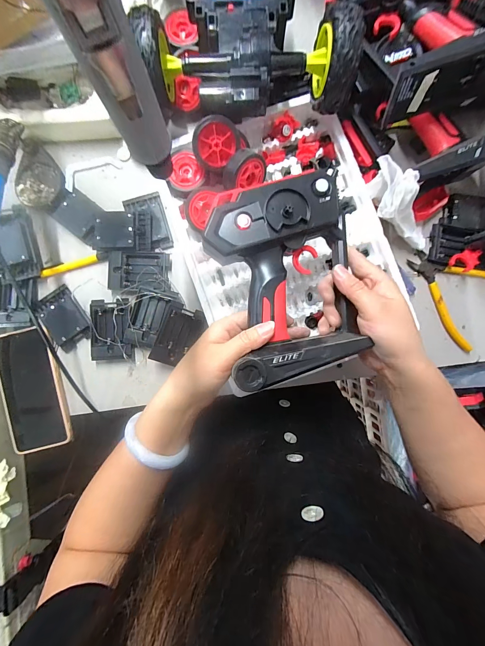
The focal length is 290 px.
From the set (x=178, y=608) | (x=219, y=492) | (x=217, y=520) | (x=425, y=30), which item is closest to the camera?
(x=178, y=608)

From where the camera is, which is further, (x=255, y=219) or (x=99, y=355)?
(x=99, y=355)

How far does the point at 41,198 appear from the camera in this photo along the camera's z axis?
40.7cm

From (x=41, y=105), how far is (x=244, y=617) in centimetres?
59.1

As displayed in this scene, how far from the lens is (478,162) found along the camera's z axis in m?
0.349

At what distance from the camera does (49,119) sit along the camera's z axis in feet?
1.259

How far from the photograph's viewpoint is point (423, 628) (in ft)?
0.485

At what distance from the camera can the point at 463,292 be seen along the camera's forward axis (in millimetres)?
408

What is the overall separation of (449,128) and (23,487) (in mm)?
740

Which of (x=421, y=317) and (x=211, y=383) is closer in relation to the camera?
(x=211, y=383)

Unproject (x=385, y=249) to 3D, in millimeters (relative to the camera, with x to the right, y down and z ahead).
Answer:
(184, -94, 370)

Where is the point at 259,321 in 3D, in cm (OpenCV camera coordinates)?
(1.6, -0.1, 28.0)

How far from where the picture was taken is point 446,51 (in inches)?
11.22

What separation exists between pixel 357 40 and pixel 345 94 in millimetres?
44

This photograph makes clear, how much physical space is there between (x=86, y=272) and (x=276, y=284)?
0.283 m

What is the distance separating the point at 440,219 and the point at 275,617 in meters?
0.484

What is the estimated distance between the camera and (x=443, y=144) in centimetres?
36.8

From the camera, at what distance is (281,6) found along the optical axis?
0.330 m

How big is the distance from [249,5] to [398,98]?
20.4 cm

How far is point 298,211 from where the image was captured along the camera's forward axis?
0.272 m

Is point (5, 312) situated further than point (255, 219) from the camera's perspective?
Yes

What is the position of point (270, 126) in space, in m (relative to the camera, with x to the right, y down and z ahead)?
(0.038, -0.268, 0.392)

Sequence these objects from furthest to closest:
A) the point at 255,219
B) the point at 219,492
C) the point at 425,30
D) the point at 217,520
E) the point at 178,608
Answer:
1. the point at 425,30
2. the point at 255,219
3. the point at 219,492
4. the point at 217,520
5. the point at 178,608
